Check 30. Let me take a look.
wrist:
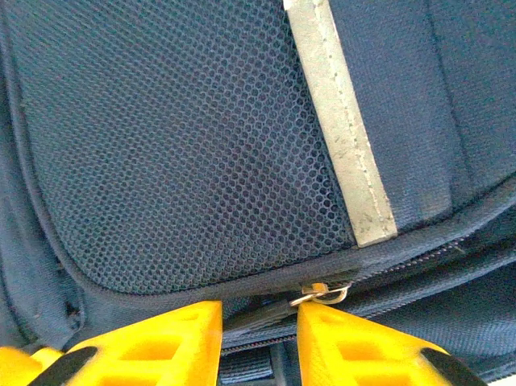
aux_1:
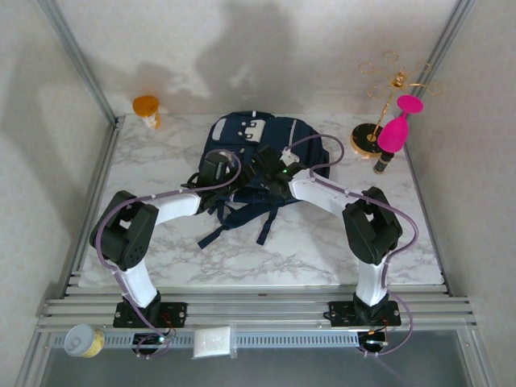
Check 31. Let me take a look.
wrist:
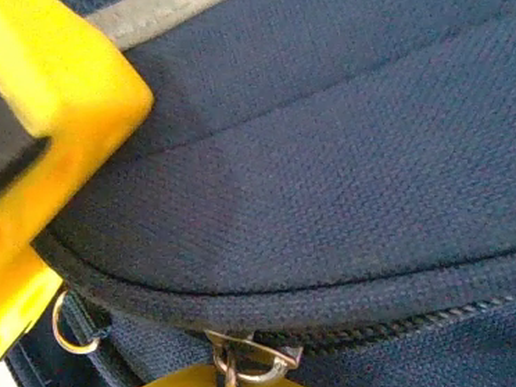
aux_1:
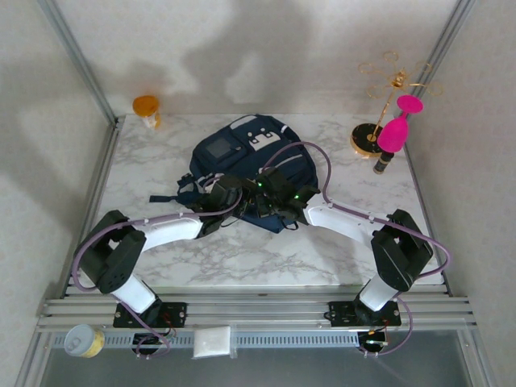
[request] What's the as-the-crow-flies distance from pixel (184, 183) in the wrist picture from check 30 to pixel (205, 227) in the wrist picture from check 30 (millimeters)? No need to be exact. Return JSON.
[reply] {"estimate_mm": 14}
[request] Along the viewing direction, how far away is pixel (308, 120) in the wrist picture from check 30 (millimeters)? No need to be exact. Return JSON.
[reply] {"estimate_mm": 79}
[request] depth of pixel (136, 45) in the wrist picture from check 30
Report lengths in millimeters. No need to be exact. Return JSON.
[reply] {"estimate_mm": 96}
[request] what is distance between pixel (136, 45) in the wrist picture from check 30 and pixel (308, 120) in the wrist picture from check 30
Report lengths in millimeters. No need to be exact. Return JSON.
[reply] {"estimate_mm": 59}
